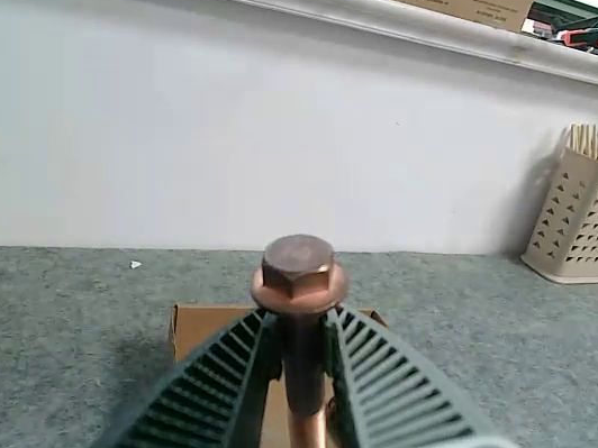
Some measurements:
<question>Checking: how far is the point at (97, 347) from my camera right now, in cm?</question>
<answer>About 37.0cm.</answer>
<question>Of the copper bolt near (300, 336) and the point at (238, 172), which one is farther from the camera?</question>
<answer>The point at (238, 172).</answer>
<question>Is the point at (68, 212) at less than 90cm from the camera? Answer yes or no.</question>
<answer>Yes.</answer>
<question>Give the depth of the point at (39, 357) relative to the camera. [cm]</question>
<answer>About 35.0cm.</answer>
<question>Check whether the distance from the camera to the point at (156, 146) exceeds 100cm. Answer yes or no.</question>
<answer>No.</answer>
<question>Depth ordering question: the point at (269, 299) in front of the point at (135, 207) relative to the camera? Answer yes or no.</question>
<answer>Yes.</answer>
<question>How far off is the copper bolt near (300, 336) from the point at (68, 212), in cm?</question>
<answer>About 40.9cm.</answer>
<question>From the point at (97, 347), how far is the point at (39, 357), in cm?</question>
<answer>About 3.6cm.</answer>
